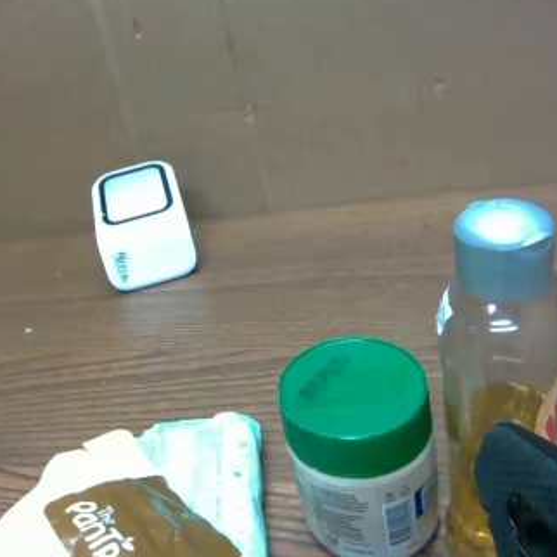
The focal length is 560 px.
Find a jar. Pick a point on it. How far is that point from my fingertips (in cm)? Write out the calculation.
Where the fingertips would meet: at (210, 449), depth ≈ 9.5 cm
Jar: at (352, 386), depth ≈ 24.5 cm
Forward = object depth - fingertip depth = 24.5 - 9.5 = 15.0 cm
Right of the fingertips ≈ 6.2 cm
Down from the fingertips ≈ 2.8 cm
Distance = √(forward² + right² + down²) = √(15.0² + 6.2² + 2.8²) = 16.5 cm
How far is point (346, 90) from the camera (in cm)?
56.2
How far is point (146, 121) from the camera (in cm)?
64.2
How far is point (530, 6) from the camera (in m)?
0.483
